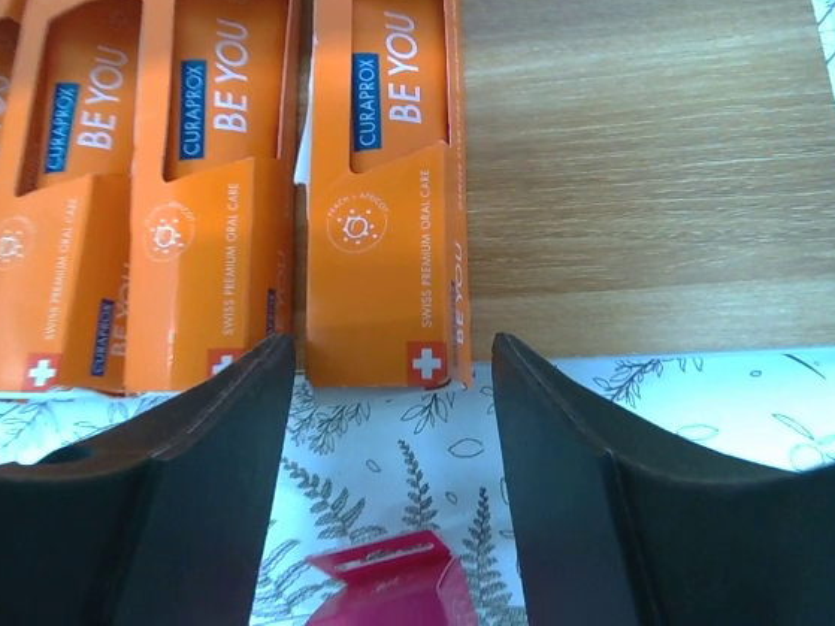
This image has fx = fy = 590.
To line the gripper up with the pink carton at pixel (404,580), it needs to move 0.4 cm right.
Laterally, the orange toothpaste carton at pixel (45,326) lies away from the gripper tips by 9.4 cm left.
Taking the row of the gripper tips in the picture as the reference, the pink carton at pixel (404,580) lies below it.
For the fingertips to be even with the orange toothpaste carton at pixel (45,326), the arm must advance 0.9 cm.
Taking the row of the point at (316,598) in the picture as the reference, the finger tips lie above it.
